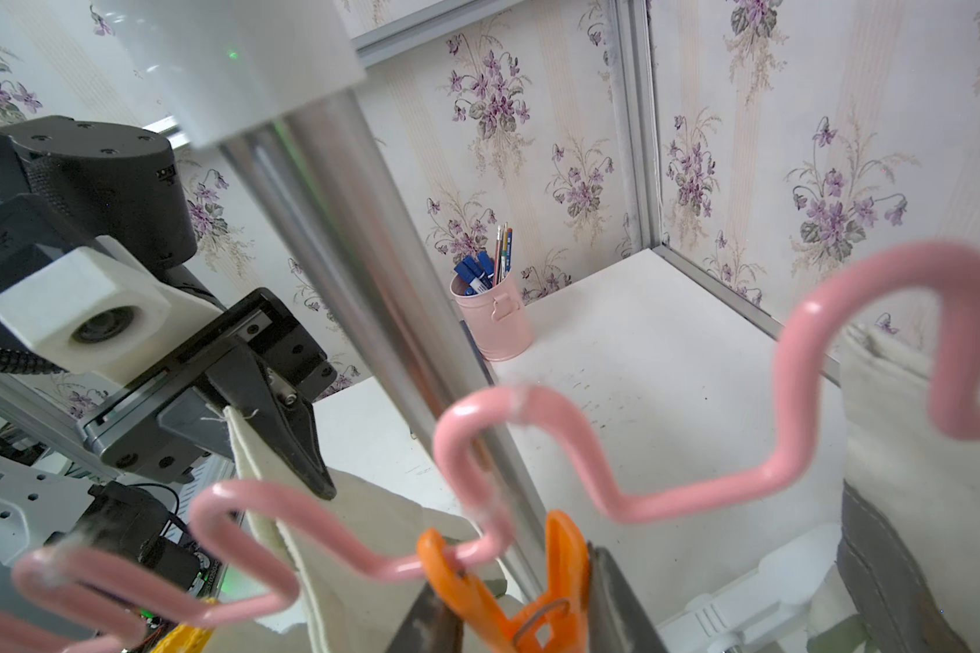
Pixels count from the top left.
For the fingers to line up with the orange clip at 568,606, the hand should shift one centimetre to the right.
